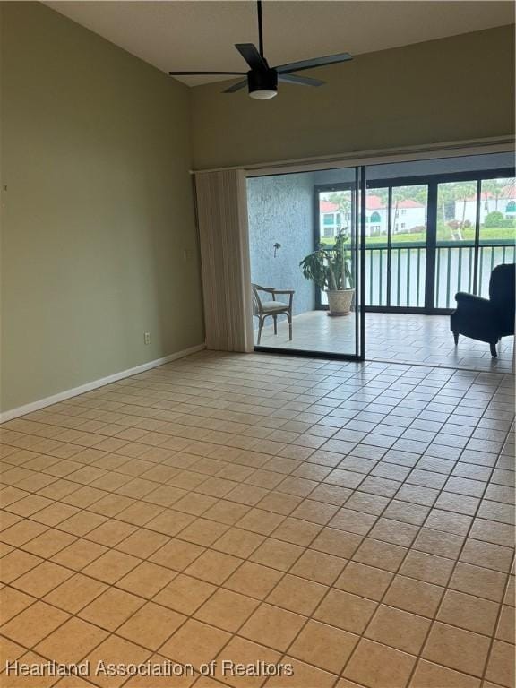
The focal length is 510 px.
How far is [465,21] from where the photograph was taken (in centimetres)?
416

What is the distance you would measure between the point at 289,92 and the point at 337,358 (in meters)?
2.74

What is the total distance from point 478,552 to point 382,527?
0.41 meters

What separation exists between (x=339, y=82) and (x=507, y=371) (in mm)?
3143

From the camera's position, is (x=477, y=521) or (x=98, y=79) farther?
(x=98, y=79)

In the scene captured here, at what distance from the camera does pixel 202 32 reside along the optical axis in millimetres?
4348

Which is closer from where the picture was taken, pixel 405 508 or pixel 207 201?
pixel 405 508

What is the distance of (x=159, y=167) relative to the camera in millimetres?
5305

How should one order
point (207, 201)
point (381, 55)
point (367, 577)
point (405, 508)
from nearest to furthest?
1. point (367, 577)
2. point (405, 508)
3. point (381, 55)
4. point (207, 201)

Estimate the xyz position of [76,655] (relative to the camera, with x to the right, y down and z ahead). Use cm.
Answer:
(-59, 102, 168)

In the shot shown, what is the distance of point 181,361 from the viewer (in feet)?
18.5

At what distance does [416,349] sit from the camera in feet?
19.0

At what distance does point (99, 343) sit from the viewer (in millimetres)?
4711

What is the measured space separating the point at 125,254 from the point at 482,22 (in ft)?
11.9

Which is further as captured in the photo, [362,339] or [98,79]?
[362,339]

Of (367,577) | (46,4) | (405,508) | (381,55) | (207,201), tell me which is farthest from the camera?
(207,201)

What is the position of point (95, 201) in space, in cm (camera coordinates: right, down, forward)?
(-144, -126, 454)

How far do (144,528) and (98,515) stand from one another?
282 mm

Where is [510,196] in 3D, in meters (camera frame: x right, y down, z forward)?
(3.65, -2.13, 7.44)

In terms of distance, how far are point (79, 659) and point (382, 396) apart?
3051 millimetres

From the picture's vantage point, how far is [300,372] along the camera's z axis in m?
5.05

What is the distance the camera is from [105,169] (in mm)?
4629

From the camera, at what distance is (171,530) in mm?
2381
